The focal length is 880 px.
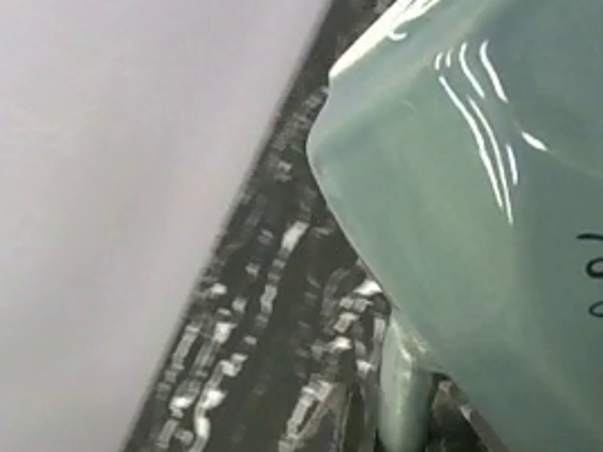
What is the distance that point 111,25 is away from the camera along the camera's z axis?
2.706ft

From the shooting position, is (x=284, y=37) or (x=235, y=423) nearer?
(x=235, y=423)

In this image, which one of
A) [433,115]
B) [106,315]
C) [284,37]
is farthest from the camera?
[284,37]

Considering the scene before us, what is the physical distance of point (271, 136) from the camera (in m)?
0.88

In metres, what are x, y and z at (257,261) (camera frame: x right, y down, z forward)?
(-0.038, 0.034, 0.811)

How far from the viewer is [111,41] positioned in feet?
2.71

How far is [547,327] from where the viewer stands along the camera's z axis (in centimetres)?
8.9

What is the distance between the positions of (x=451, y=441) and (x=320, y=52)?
0.79 meters

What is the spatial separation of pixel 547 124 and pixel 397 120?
0.02 m

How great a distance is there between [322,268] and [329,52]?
0.781 ft

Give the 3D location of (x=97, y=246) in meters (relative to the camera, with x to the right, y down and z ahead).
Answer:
(-0.187, 0.020, 0.847)

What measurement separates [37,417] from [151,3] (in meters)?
0.40

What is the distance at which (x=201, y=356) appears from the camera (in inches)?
32.05

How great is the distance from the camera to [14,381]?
821mm

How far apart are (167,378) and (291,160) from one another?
23.6 centimetres

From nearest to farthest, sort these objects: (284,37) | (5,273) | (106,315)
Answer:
1. (5,273)
2. (106,315)
3. (284,37)

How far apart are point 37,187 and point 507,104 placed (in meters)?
0.77

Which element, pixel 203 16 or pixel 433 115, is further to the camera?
pixel 203 16

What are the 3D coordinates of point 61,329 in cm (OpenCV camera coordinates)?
(-22.0, 9.7, 83.8)

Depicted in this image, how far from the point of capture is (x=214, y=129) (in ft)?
2.94

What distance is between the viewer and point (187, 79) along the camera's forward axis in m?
0.88

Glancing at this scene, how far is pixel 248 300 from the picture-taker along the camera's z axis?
2.615ft
